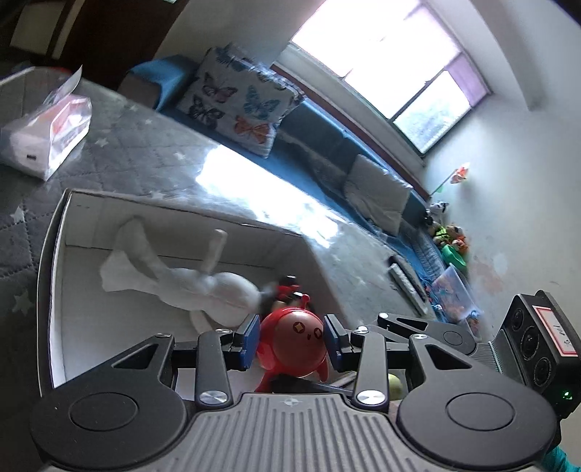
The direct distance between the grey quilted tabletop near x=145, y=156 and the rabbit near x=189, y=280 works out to 0.248 m.
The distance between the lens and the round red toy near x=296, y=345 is 0.148 m.
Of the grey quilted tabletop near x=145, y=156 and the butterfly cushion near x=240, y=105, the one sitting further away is the butterfly cushion.
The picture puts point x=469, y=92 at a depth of 2.198 m.
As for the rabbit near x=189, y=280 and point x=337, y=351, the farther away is the rabbit near x=189, y=280.
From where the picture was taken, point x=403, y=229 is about 2.300 m away.
